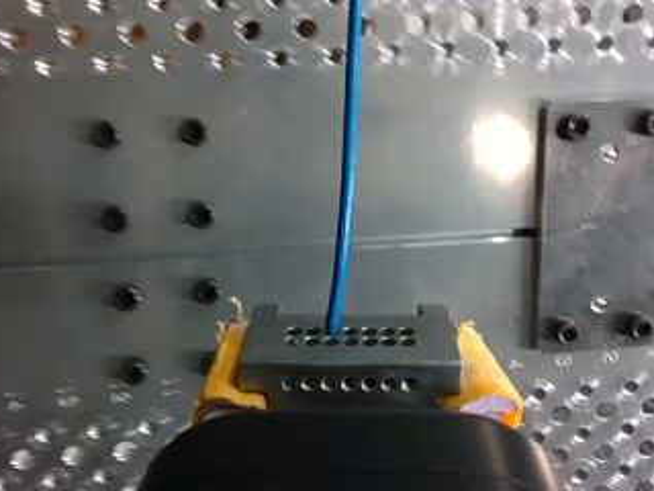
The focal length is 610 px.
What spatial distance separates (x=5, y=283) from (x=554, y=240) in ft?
0.684

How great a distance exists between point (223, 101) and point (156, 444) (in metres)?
0.138

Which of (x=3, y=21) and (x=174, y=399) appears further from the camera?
(x=174, y=399)

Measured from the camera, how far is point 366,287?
0.790 ft

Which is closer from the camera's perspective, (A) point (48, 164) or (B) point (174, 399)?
(A) point (48, 164)

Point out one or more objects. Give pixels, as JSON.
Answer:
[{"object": "grey drilled connector block", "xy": [350, 354]}]

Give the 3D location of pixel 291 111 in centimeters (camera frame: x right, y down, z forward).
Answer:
(-1.3, -4.9, 22.6)

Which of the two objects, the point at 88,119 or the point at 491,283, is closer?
the point at 88,119

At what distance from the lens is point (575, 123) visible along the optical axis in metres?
0.228

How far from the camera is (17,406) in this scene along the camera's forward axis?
241mm

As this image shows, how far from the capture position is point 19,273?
231mm

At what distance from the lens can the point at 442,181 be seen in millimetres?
235

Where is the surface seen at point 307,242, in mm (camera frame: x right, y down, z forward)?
(-7, -1, 236)

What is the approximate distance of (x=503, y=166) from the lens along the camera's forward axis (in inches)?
9.25

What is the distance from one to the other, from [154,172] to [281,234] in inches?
2.01

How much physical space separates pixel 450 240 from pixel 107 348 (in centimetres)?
14.0

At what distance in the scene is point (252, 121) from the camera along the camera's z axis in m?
0.226

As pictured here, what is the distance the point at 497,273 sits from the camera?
0.243 m
